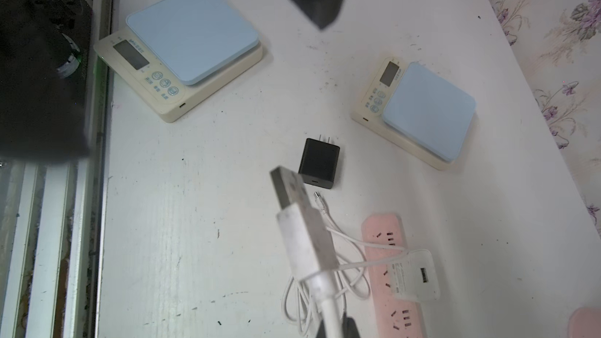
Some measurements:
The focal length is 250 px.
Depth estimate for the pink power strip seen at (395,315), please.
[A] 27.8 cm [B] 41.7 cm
A

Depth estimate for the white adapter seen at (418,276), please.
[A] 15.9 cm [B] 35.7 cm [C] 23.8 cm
C

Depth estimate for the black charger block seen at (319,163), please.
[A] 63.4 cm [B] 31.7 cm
B

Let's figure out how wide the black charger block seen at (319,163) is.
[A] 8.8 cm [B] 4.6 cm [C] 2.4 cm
B

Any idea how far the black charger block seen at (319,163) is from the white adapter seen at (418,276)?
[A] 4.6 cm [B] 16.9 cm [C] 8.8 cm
B

